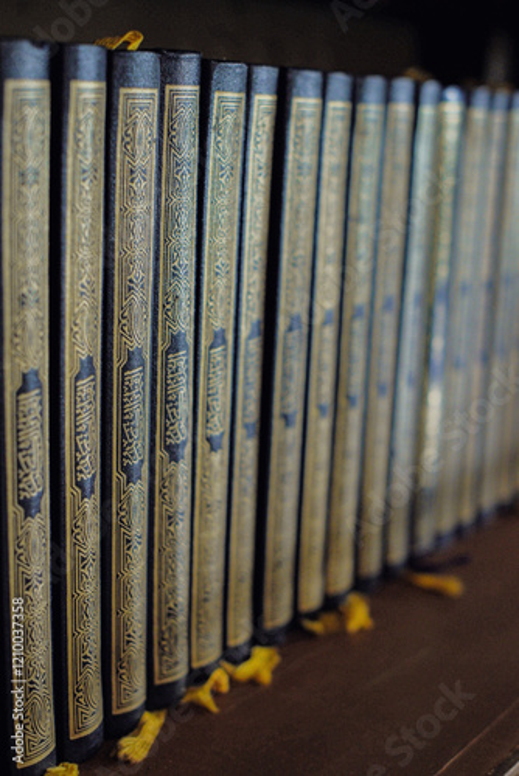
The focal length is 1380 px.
(1) From where this photo was taken, how far away is the black book cover @ <75, 399>?
Solution: around 17.9 inches
(2) Guess how far the spot at pixel <266, 606> is from the lens.
Solution: around 21.5 inches
(3) Is the spot at pixel <403, 362> more than 16 inches from where the picture was taken? (Y/N)
Solution: Y
(4) I need to know: is the spot at pixel <39, 629> over 8 inches from the camera? (Y/N)
Solution: Y
(5) From this vantage point, how far off is the spot at pixel <159, 171>?
Solution: around 18.1 inches
(6) How far are the black book cover @ <75, 399> and the spot at pixel <159, 171> from each other?
Solution: around 3.2 inches
(7) How much is the distance from the spot at pixel <39, 629> to the spot at pixel <266, 606>?
Solution: around 4.5 inches
